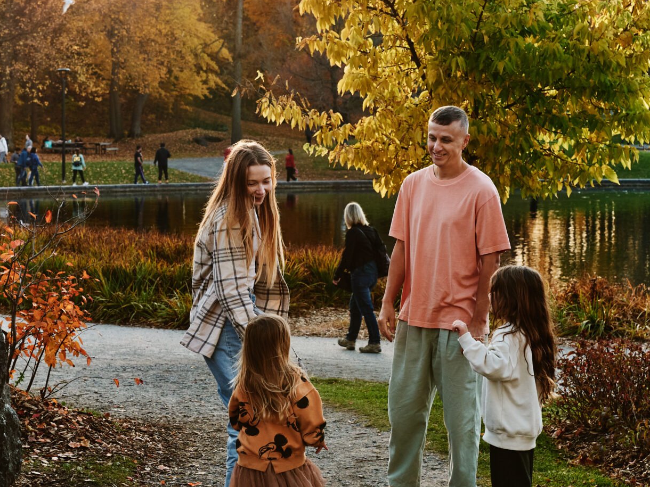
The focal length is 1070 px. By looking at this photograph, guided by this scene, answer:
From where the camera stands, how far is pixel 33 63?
43045 mm

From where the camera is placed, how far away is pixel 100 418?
24.4 feet

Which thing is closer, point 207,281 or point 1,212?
point 207,281

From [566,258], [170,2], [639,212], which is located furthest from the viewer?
[170,2]

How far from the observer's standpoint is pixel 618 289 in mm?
14813

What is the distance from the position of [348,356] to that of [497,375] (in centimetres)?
646

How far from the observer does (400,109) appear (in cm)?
1003

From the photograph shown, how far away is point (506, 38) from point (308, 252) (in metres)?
7.76

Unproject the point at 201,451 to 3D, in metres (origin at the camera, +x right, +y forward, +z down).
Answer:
(-0.83, 7.15, 1.40)

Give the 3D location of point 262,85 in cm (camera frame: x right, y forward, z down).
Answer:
(-68, 1167, -173)

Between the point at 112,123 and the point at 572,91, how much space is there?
45.2 meters

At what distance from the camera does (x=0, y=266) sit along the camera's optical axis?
896 cm

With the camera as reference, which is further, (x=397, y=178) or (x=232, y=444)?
(x=397, y=178)

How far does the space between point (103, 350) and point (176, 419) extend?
10.4 ft

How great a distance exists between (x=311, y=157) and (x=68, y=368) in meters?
41.7

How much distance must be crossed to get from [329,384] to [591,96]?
11.5ft

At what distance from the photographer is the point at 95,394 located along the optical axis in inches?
342

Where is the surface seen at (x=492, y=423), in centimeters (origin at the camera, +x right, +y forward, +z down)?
(76, 495, 83)

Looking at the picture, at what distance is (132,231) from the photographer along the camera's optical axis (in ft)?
63.3

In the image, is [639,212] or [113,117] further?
[113,117]

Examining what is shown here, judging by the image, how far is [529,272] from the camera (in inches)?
195

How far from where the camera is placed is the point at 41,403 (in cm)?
713

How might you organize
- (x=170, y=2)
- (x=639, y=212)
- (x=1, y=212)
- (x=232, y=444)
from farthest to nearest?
(x=170, y=2) > (x=639, y=212) > (x=1, y=212) > (x=232, y=444)
